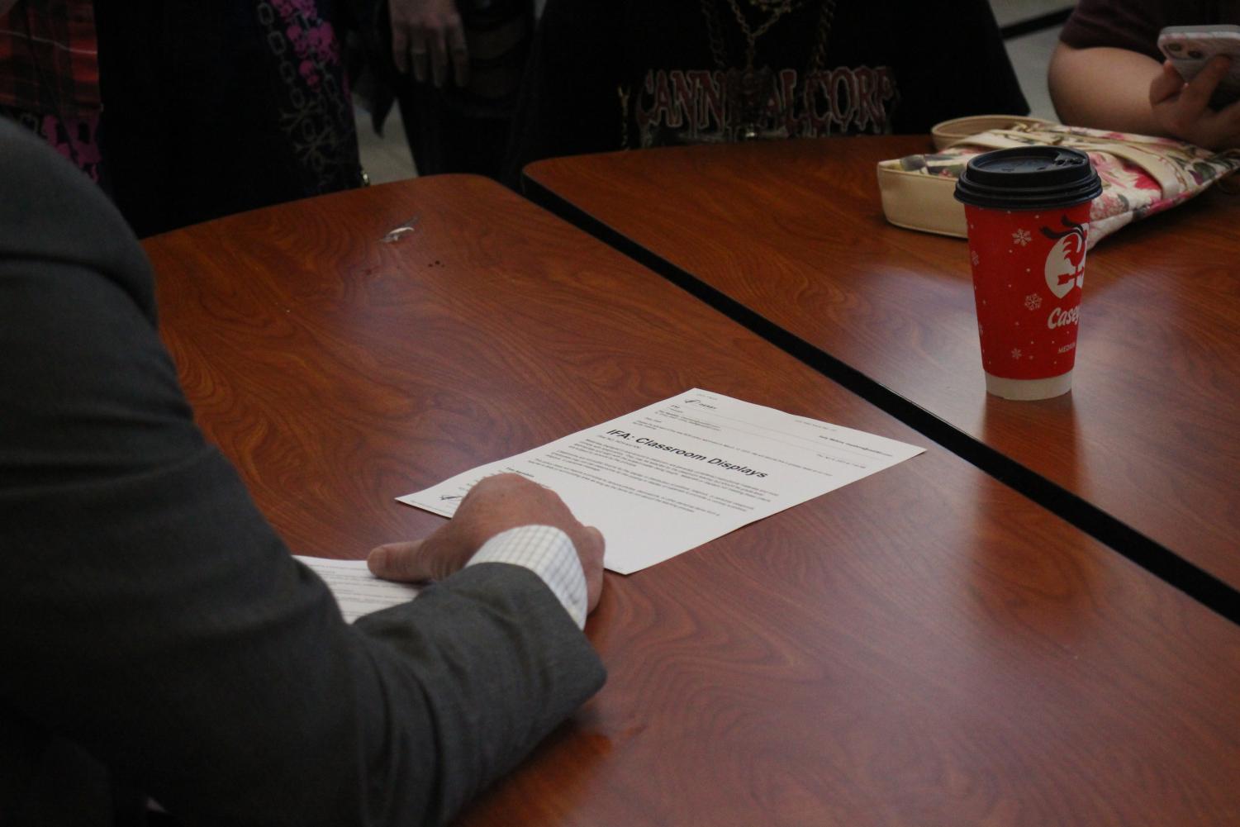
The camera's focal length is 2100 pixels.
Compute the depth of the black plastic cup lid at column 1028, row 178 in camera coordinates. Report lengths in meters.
1.286 meters, roughly.
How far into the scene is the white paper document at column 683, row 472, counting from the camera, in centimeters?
The depth is 129.6 centimeters.
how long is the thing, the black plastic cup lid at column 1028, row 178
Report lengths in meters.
0.089 meters end to end.
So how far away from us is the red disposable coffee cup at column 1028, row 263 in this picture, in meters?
The red disposable coffee cup at column 1028, row 263 sits about 1.307 meters away.
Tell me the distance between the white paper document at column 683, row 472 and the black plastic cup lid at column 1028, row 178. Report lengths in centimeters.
Somewhere around 27.7 centimeters.
